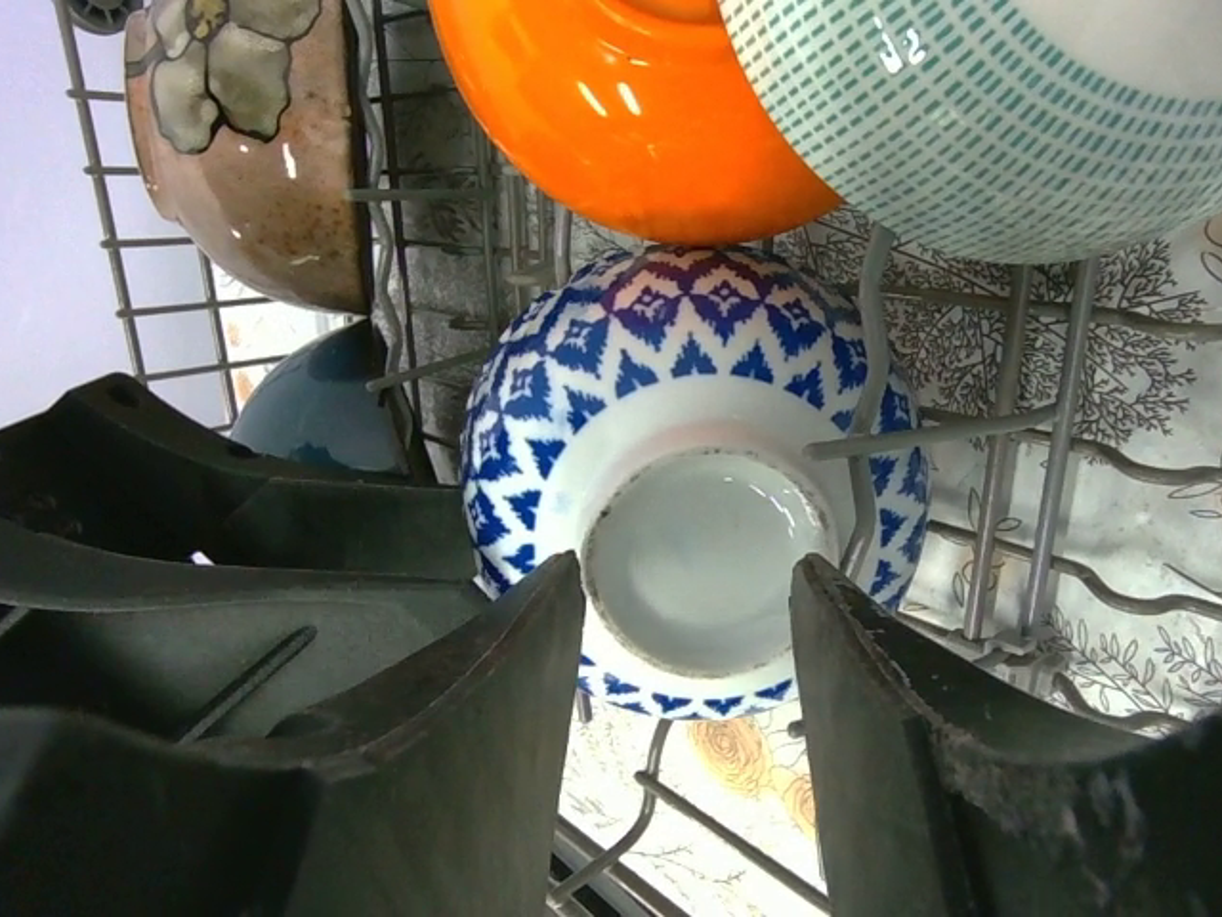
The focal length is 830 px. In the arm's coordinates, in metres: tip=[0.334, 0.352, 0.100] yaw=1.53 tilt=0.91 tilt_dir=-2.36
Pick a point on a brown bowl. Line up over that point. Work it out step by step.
Brown bowl: pixel (239, 109)
Going straight down, the gripper lands at: (713, 557)
Offset right in the picture ~ -0.171 m
Offset up in the picture ~ 0.090 m
Picture right, in the arm's axes = (cos(yaw), sin(yaw)) = (cos(1.53), sin(1.53)) = (0.041, 0.999)
Picture up, in the arm's axes = (-sin(yaw), cos(yaw)) = (-0.999, 0.041)
Move = offset right * picture right + offset up * picture up = -0.171 * (0.041, 0.999) + 0.090 * (-0.999, 0.041) = (-0.097, -0.167) m
Goal = tip + move = (0.334, 0.352) + (-0.097, -0.167) = (0.237, 0.185) m
Length of the move = sqrt((-0.097)**2 + (-0.167)**2) = 0.193 m
Lined up before the move (within 0.02 m)? 0.193 >= 0.02, so no
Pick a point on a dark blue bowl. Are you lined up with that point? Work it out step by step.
Dark blue bowl: pixel (314, 419)
Going straight down, the gripper lands at: (713, 557)
Offset right in the picture ~ -0.172 m
Offset up in the picture ~ -0.002 m
Picture right, in the arm's axes = (cos(yaw), sin(yaw)) = (cos(1.53), sin(1.53)) = (0.041, 0.999)
Picture up, in the arm's axes = (-sin(yaw), cos(yaw)) = (-0.999, 0.041)
Move = offset right * picture right + offset up * picture up = -0.172 * (0.041, 0.999) + (-0.002) * (-0.999, 0.041) = (-0.005, -0.172) m
Goal = tip + move = (0.334, 0.352) + (-0.005, -0.172) = (0.329, 0.180) m
Length of the move = sqrt((-0.005)**2 + (-0.172)**2) = 0.172 m
Lined up (within 0.02 m)? 0.172 >= 0.02, so no
